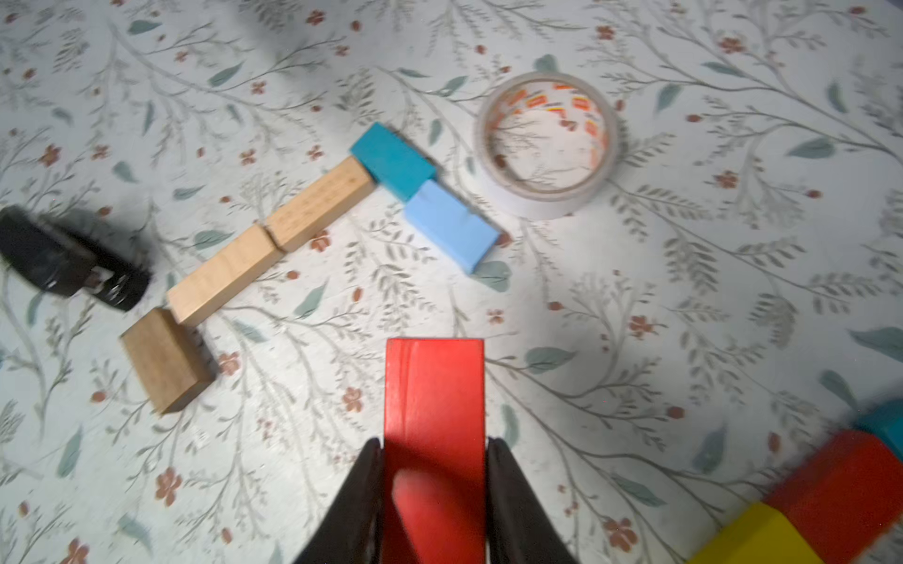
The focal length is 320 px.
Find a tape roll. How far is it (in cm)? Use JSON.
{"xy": [547, 122], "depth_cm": 23.7}
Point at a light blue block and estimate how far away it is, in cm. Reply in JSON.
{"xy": [459, 231], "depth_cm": 20.6}
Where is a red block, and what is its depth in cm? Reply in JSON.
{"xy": [434, 521], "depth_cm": 7.9}
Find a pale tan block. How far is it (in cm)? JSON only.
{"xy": [249, 255], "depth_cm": 21.5}
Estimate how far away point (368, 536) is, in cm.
7.4
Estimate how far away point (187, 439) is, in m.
0.202
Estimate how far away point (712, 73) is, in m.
0.235
